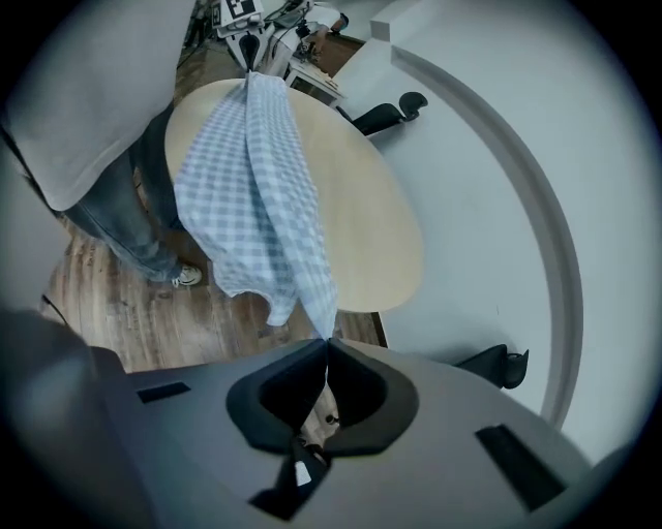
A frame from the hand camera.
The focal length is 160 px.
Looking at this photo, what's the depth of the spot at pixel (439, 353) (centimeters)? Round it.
90 cm
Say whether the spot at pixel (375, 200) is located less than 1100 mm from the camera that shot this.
yes
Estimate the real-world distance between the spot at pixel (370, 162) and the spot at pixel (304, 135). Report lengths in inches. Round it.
14 in
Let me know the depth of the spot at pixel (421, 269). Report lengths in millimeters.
549 mm
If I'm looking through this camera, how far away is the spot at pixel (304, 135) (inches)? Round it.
15 in
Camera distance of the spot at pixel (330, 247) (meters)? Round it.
0.28 m
